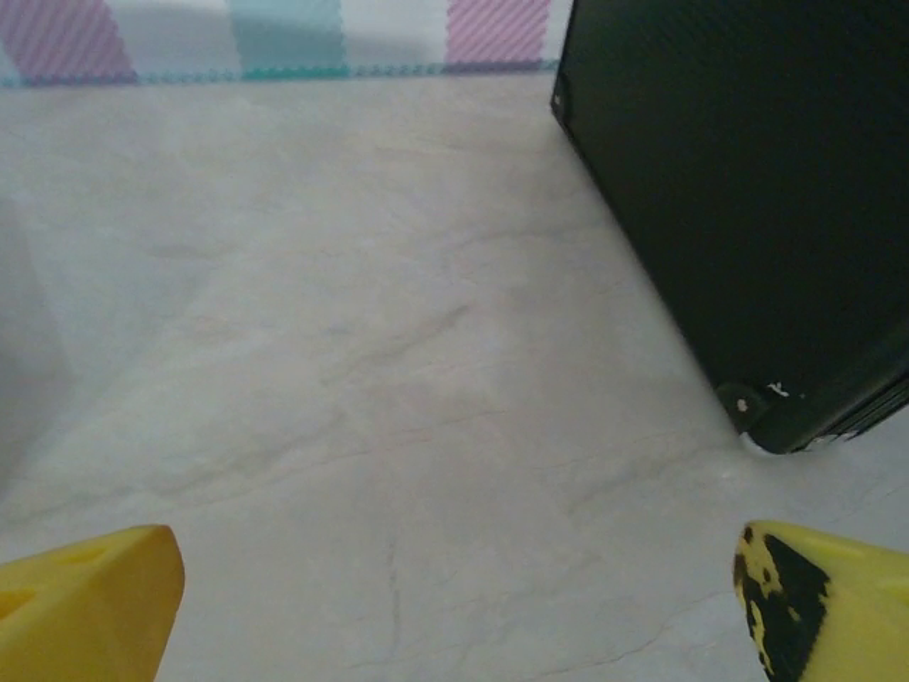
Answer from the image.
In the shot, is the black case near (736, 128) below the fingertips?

no

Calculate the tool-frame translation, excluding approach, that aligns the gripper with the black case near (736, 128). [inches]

4.8 to the right / 2.0 up

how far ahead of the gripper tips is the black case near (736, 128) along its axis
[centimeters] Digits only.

18.9

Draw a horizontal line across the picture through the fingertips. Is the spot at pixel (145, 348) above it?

yes

